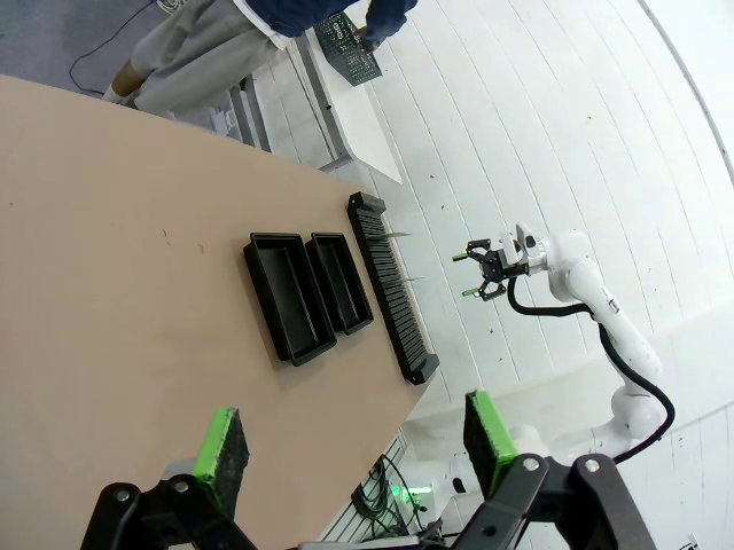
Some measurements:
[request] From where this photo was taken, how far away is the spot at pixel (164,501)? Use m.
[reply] 0.09 m
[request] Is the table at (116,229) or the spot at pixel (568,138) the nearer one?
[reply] the table at (116,229)
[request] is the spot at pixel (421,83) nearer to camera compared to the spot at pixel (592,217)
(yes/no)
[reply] no
